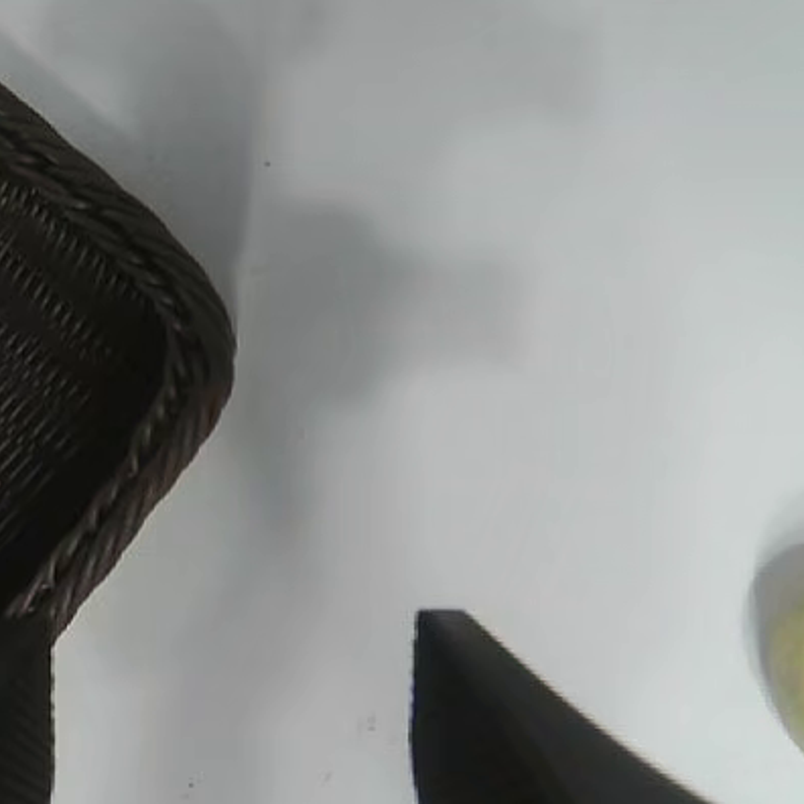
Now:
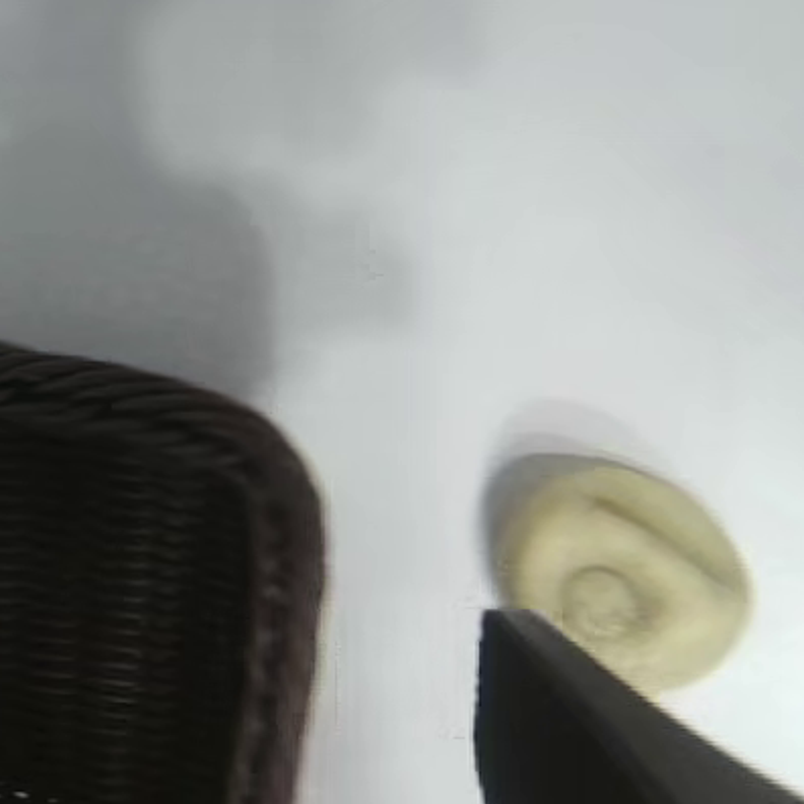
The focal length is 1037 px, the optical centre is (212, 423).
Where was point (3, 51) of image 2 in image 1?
[257, 110]
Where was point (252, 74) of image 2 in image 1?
[514, 135]
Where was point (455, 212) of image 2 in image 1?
[733, 281]
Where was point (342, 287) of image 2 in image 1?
[601, 353]
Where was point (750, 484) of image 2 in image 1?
out of view
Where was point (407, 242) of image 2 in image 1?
[676, 310]
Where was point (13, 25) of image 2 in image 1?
[269, 85]
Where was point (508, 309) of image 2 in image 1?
[790, 386]
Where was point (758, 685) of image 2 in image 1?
out of view
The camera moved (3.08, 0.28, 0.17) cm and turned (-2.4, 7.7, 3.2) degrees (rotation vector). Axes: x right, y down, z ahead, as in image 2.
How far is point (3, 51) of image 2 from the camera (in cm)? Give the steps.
Same point in image 1: (257, 110)
Lens distortion: small
Corrected for the turn = (257, 110) rotated by (2.4, -7.7, -3.2) degrees = (98, 62)
Disparity in x = 98 − 3 = 95 px
Pixels from centre = 98 − 212 = -114 px
Depth = (focal length × move right − pixels from centre × move ahead) / disparity = (1037 × 3.08 − (-114) × 0.17) / 95 = (3193.96 − (-19.38)) / 95 = 3213.34 / 95 = 33.8 cm
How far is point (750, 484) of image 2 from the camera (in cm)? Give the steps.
Same point in image 1: out of view, so can't triangulate
Estimated depth ≈ 28.7 cm
